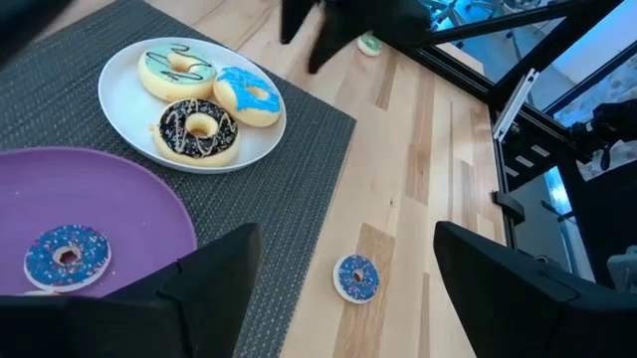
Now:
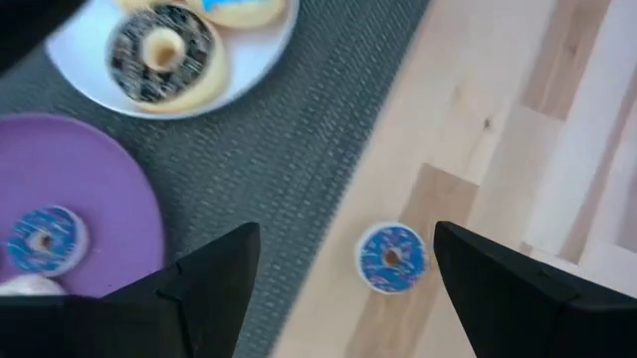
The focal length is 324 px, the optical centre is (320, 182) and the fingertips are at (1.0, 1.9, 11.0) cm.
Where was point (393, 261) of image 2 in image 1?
[357, 279]
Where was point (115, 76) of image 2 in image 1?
[163, 134]
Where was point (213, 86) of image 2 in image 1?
[232, 155]
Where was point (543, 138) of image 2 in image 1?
[419, 213]
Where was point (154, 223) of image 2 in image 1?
[188, 243]
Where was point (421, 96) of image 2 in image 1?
[355, 184]
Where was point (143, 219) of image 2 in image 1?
[173, 242]
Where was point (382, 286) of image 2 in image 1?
[356, 294]
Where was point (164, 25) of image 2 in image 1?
[204, 112]
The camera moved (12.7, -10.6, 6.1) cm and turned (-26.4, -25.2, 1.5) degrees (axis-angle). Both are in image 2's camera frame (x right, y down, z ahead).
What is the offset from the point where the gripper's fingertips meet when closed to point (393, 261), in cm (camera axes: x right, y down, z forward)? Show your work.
In image 1: (357, 279)
Lens distortion: small
With the camera's turn undone = (357, 279) rotated by (26.4, 25.2, -1.5) degrees = (520, 124)
Parallax in y = 124 - 261 = -137 px
Pixels from centre = 124 - 182 = -58 px
Depth = (focal length × move down - pixels from centre × move ahead) / parallax = (324 × (-10.6) - (-58) × 6.1) / (-137) = (-3434.4 - (-353.8)) / (-137) = -3080.6 / (-137) = 22.5 cm
Right of the camera = (x - centre x) × depth / focal length = (393 - 320) × 22.5 / 324 = 5.1 cm
Down from the camera = (y - centre y) × depth / focal length = (261 - 182) × 22.5 / 324 = 5.5 cm
From the fingertips = (right, down, depth) - fingertips = (5.1, 5.5, 22.5) - (1.0, 1.9, 11.0) = (4.1, 3.6, 11.5) cm
Is that point where the fingertips would close? no
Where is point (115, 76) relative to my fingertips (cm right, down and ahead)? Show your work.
In image 1: (163, 134)
Lens distortion: small
With the camera's turn undone = (163, 134) rotated by (26.4, 25.2, -1.5) degrees = (302, -26)
Parallax in x = 302 - 115 = 187 px
Pixels from centre = 302 - 320 = -18 px
Depth = (focal length × move right - pixels from centre × move ahead) / parallax = (324 × 12.7 - (-18) × 6.1) / 187 = (4114.8 - (-109.8)) / 187 = 4224.6 / 187 = 22.6 cm
Right of the camera ≈ -14.5 cm
Down from the camera ≈ -7.5 cm
From the fingertips = (right, down, depth) - fingertips = (-14.5, -7.5, 22.6) - (1.0, 1.9, 11.0) = (-15.5, -9.4, 11.6) cm
Is that point where the fingertips would close? no
